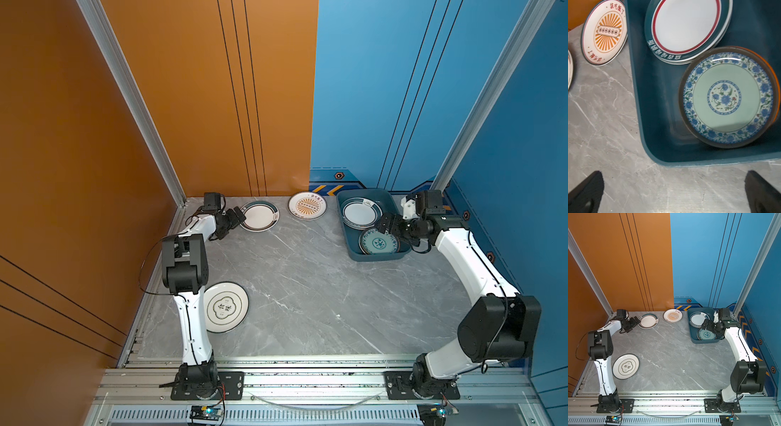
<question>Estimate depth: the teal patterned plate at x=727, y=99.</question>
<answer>0.243 m</answer>
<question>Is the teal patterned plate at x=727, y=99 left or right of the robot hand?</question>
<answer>right</answer>
